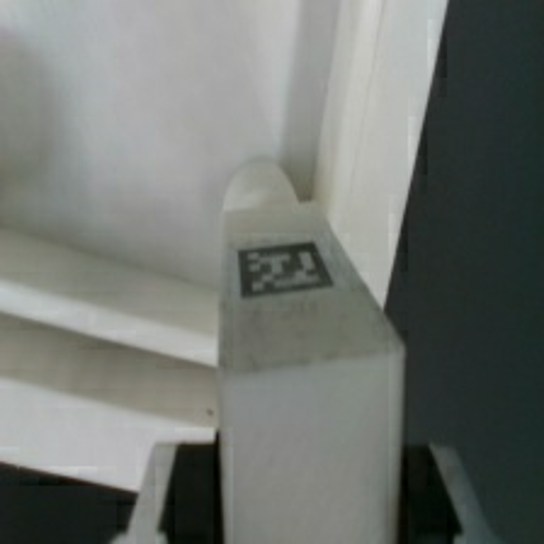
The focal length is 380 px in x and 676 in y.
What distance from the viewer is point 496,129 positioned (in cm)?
16.6

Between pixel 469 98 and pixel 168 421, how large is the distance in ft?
0.472

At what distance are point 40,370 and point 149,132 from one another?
6.4cm

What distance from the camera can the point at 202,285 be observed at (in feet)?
0.541

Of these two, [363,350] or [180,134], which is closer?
[363,350]

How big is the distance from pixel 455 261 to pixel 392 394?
119mm

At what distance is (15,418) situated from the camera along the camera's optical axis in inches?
5.55

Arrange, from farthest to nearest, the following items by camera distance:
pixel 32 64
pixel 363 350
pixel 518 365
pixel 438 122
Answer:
pixel 518 365 → pixel 438 122 → pixel 32 64 → pixel 363 350

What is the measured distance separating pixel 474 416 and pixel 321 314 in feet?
0.522

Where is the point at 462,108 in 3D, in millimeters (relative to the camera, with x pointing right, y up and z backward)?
(79, 38, -163)

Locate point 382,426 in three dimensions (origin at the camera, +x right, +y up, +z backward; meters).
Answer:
(0.021, -0.018, -0.077)

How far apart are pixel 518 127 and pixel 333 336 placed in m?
0.141

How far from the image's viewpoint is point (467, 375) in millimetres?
191

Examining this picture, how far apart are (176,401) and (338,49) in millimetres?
98

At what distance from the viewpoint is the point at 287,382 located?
6.1cm

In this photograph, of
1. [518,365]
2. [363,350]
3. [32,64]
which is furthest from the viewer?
[518,365]

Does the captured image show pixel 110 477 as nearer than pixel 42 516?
Yes

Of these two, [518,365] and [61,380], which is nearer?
[61,380]

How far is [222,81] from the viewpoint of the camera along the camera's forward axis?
0.149 metres

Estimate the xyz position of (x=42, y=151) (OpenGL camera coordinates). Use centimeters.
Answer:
(-8.9, 2.5, -14.7)

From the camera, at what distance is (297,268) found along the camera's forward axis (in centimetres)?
8.9

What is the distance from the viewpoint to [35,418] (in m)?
0.142

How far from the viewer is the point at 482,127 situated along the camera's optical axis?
165 millimetres
